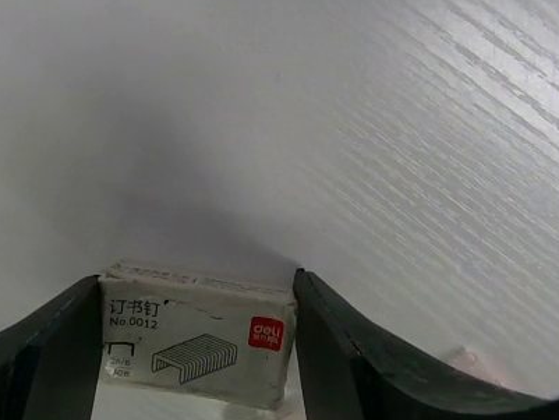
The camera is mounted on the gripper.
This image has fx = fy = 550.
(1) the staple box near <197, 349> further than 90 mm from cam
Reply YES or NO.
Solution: YES.
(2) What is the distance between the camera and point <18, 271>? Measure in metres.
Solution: 0.152 m.
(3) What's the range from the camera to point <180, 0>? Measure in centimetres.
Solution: 13.5 cm.
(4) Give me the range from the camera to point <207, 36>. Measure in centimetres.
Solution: 13.7 cm.
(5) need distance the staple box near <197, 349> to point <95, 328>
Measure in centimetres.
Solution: 2.5 cm.
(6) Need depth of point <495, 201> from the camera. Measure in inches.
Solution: 5.6 in.
